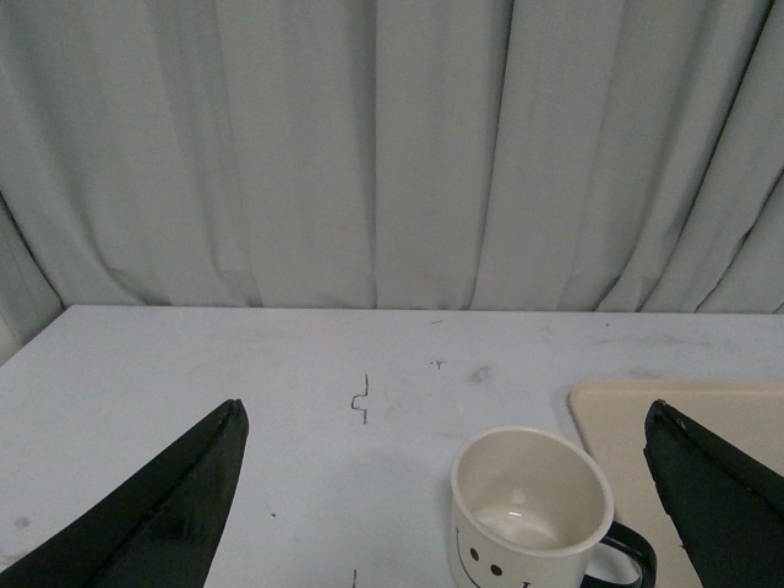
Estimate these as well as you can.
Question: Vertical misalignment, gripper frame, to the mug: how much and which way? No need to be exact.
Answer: 0.24 m down

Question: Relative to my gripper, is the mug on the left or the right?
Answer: right

